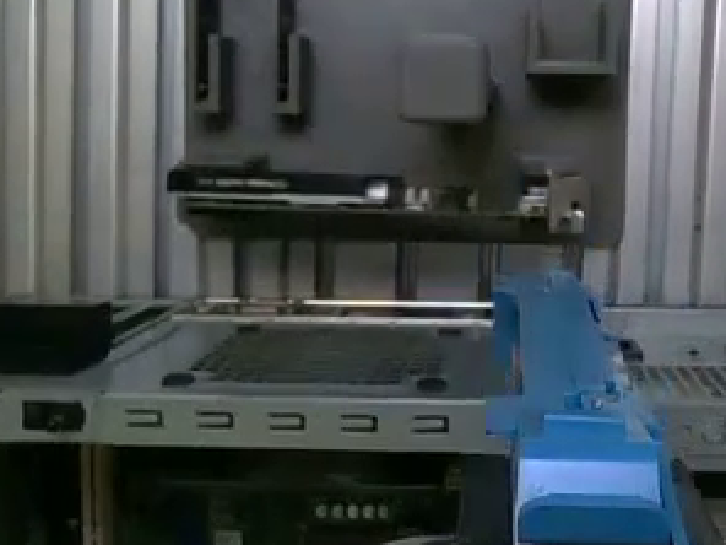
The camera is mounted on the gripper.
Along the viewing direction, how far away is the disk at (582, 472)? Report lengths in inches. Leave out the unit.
5
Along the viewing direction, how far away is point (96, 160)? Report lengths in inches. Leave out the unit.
19
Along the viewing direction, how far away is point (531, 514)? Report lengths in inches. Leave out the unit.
5
